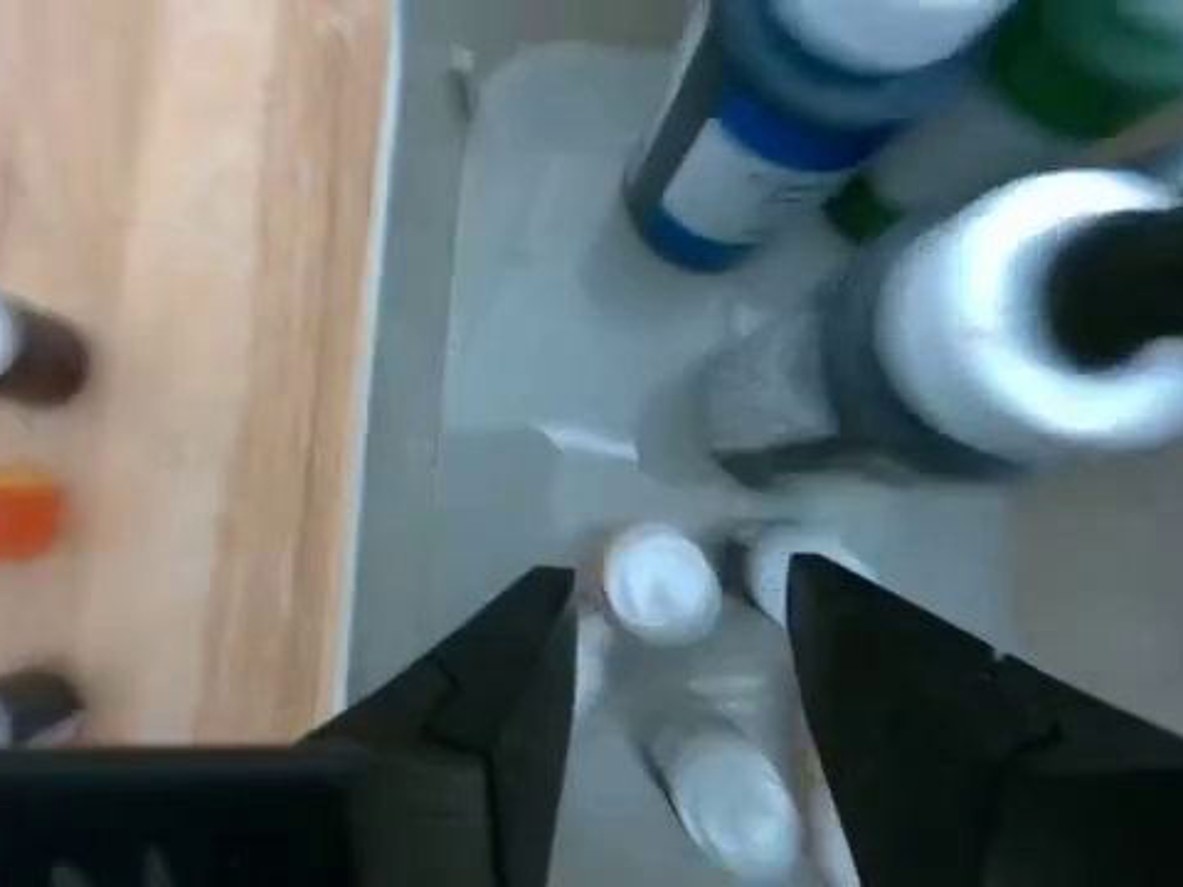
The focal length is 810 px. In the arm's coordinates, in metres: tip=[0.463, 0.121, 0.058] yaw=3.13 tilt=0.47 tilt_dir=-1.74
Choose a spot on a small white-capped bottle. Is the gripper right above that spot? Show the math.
Small white-capped bottle: at (661, 587)
Spot straight below the gripper: (664, 574)
Error right in the picture: about -0.001 m
Error up in the picture: about -0.002 m
Picture right, in the arm's axes = (cos(yaw), sin(yaw)) = (cos(3.13), sin(3.13)) = (-1.000, 0.012)
Picture up, in the arm's axes = (-sin(yaw), cos(yaw)) = (-0.012, -1.000)
Move = error right * picture right + error up * picture up = -0.001 * (-1.000, 0.012) + (-0.002) * (-0.012, -1.000) = (0.001, 0.002) m
Goal = tip + move = (0.463, 0.121) + (0.001, 0.002) = (0.464, 0.123) m
Length of the move = sqrt(0.001^2 + 0.002^2) = 0.002 m
Lined up (within 0.02 m)? 0.002 < 0.02, so yes
